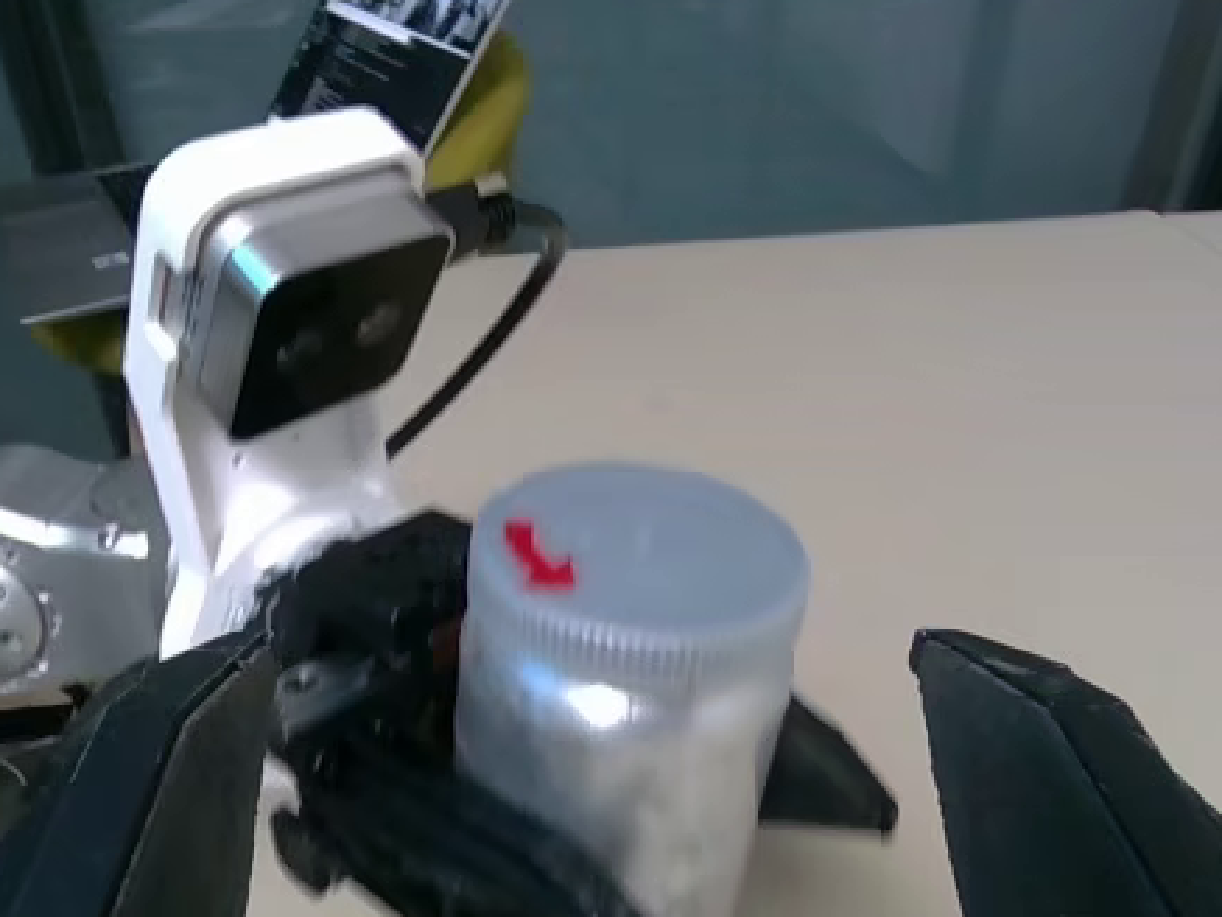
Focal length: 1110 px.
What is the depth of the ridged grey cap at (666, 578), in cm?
17.4
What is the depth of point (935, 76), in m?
1.123
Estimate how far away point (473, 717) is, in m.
0.190
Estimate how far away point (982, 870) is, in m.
0.105
